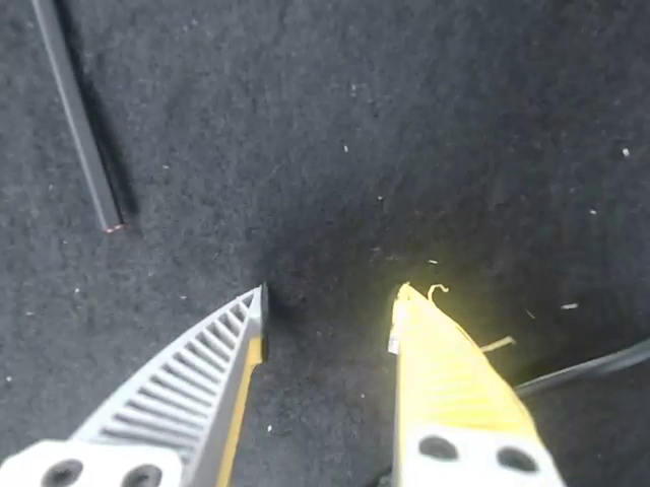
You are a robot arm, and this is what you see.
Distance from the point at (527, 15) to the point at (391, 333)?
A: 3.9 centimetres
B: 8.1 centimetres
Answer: B
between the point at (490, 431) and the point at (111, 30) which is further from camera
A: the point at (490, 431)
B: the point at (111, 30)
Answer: B
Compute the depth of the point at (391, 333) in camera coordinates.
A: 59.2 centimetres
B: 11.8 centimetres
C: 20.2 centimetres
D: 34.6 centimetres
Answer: B
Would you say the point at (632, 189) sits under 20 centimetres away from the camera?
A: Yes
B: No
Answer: A
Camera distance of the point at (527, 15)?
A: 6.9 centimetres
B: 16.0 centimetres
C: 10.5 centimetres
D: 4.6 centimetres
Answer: C
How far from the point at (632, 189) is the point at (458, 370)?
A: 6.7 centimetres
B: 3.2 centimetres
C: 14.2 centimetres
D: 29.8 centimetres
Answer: A
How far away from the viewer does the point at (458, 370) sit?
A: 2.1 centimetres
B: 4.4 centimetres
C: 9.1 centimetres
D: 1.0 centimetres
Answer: C
